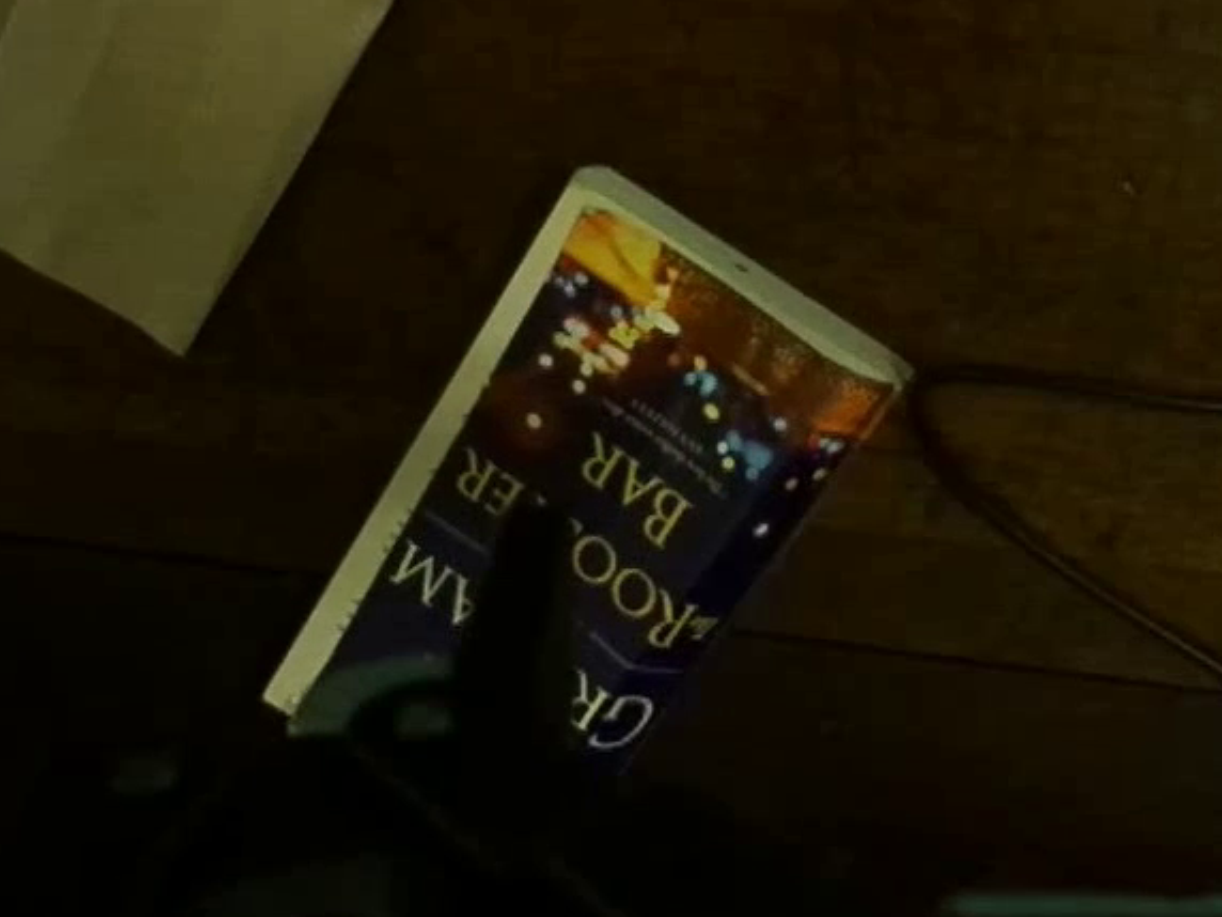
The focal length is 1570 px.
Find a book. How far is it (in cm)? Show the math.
Pixel: (616, 456)
Edge pixels: (422, 427), (731, 613)
Apparent span = sqrt((731 - 422)^2 + (613 - 427)^2) = 361 px
True span: about 10.2 cm
Depth = focal length * true span / apparent span = 1570 * 10.2 / 361 = 44.4 cm
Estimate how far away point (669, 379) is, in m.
0.42
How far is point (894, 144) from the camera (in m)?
0.42
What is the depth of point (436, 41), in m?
0.43
